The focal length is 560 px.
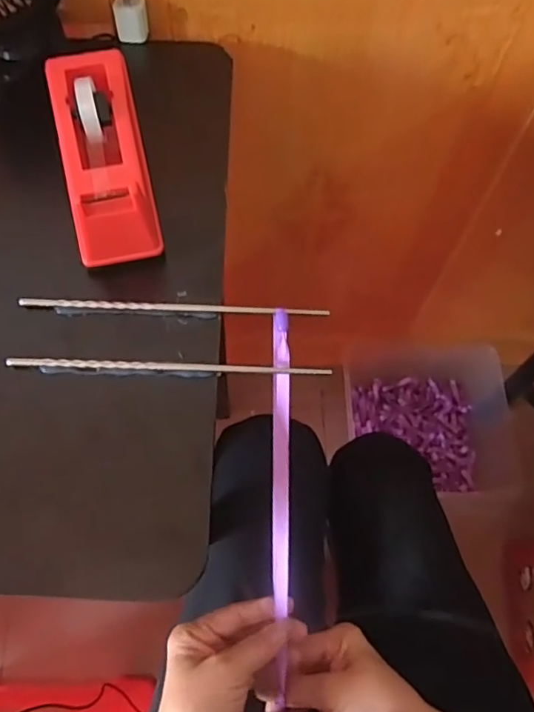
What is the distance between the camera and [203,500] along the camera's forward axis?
344 mm

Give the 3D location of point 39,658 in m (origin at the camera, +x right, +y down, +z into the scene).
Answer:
(-0.418, 0.557, 0.965)

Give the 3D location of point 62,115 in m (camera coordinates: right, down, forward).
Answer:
(-0.148, -0.172, 0.412)

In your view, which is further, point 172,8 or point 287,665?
point 172,8

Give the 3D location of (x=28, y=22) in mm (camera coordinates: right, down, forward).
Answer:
(-209, -289, 504)

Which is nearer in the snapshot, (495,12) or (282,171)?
(495,12)

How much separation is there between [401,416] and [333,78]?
69.1 centimetres

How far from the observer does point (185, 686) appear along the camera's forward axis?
1.099 feet

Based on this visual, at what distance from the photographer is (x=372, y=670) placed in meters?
0.391

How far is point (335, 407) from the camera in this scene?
1207 mm

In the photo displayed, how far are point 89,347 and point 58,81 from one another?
199 mm

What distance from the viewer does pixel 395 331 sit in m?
1.098

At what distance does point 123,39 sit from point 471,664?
66.9 cm

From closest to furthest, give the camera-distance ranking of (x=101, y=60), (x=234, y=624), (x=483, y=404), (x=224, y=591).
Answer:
(x=234, y=624)
(x=101, y=60)
(x=224, y=591)
(x=483, y=404)

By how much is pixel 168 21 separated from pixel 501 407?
0.890m

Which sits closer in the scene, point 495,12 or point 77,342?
point 77,342

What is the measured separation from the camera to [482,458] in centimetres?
115.8

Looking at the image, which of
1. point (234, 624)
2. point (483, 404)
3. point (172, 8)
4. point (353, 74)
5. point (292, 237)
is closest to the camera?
point (234, 624)

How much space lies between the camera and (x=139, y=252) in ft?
1.356

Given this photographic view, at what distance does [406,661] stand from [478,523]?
0.641m

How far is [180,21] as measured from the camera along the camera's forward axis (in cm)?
56.7

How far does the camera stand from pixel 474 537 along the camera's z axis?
1.072 m

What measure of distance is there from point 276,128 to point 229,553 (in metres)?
0.482
